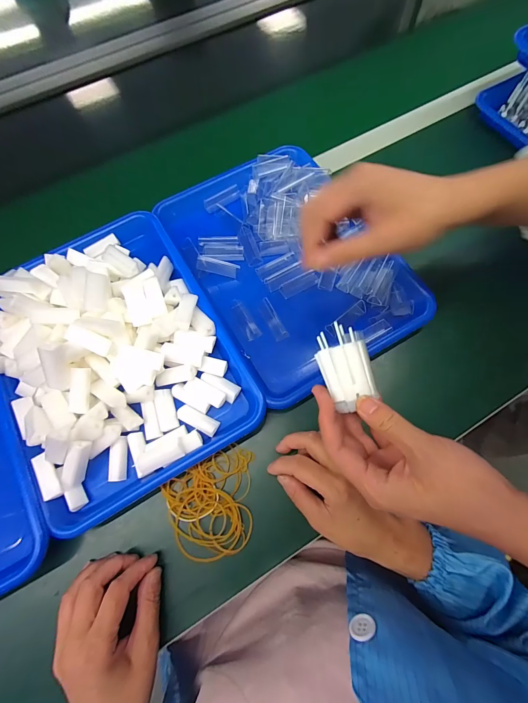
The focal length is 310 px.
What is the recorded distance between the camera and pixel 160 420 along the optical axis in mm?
339

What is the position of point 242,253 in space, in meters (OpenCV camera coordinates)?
(-0.029, -0.134, 0.425)

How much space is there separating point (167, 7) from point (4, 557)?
1866mm

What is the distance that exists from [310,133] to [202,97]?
1.349 metres

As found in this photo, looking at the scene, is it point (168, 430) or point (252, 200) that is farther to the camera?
point (252, 200)

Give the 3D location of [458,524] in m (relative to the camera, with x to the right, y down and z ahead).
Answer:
(0.125, 0.111, 0.201)

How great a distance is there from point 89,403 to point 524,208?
1.480ft

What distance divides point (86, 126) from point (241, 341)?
1.413 metres

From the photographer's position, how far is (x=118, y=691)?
0.782ft

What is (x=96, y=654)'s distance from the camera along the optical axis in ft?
0.780

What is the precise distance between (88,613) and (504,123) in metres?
0.797

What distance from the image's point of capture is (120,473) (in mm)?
325

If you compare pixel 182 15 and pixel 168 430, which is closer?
pixel 168 430

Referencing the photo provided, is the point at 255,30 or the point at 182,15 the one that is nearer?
the point at 182,15

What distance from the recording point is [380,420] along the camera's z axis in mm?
234

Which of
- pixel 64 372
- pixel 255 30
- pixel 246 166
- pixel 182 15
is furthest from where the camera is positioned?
pixel 255 30

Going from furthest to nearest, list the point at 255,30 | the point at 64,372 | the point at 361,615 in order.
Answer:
the point at 255,30 > the point at 64,372 > the point at 361,615

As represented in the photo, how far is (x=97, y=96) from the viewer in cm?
124.0

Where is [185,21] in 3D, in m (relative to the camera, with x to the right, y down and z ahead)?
(-0.323, -1.356, 1.279)

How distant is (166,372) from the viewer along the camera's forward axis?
1.153 ft

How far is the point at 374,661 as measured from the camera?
0.212 metres

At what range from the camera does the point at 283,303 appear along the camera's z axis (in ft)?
1.310

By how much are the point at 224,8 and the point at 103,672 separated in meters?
2.006
